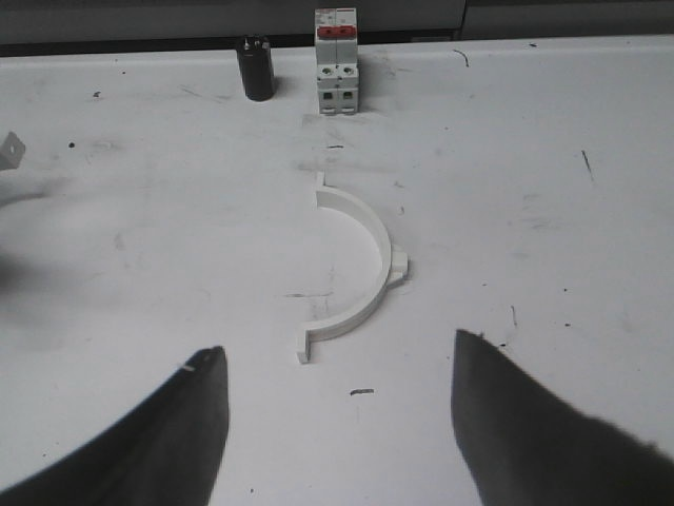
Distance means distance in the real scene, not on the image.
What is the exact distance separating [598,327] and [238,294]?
252 millimetres

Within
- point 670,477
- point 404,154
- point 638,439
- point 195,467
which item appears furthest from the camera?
point 404,154

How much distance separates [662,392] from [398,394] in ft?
0.545

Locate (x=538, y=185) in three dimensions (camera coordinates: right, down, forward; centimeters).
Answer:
(16.6, -4.5, 42.3)

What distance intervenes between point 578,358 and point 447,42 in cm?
33.1

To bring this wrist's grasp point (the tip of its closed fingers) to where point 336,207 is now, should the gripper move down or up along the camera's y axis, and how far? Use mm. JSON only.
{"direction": "up", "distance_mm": 59}

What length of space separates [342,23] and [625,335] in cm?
31.7

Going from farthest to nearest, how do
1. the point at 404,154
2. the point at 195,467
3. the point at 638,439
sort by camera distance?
the point at 404,154 → the point at 638,439 → the point at 195,467

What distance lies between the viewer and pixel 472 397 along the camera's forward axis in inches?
4.11

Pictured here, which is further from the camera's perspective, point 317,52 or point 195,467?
point 317,52

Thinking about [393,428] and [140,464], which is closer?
[140,464]

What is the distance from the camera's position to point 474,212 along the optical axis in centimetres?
41.0

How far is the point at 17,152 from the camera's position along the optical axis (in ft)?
1.365

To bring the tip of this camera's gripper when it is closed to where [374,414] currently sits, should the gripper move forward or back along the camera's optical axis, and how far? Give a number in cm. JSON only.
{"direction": "forward", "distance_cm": 21.3}

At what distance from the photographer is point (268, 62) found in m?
0.459

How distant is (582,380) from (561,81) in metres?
0.285

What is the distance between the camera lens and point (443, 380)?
1.115 feet

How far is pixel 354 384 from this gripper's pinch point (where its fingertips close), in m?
0.233

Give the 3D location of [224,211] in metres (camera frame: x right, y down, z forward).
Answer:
(-0.088, -0.024, 0.421)

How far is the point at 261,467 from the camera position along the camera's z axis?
31.5 centimetres

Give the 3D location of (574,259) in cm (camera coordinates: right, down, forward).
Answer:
(17.7, 1.4, 38.4)

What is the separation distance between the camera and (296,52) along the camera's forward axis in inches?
20.61

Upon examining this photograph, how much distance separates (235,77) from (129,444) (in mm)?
474

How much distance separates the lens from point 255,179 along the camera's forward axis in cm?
43.7

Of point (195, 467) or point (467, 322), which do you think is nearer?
point (195, 467)

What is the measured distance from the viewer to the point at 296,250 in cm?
39.8

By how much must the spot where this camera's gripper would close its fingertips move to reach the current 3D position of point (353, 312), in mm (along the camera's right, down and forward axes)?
(10, 16, 233)
